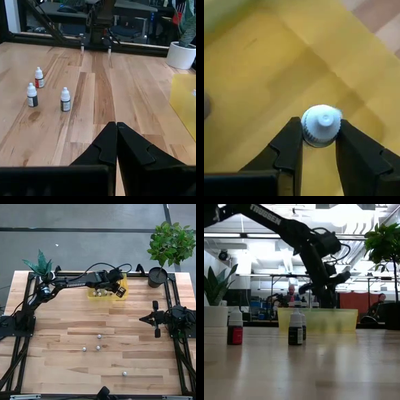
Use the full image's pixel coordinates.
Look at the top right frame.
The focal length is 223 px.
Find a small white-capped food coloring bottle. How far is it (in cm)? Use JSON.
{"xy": [321, 125], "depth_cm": 9.3}
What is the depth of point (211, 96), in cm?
18.7
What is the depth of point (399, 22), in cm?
22.8
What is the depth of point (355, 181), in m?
0.072
